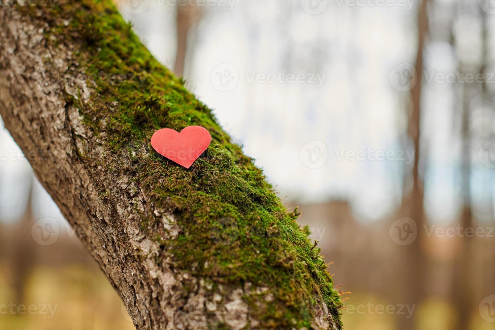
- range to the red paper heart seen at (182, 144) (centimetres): 27.3
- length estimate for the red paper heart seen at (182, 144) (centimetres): 4.8
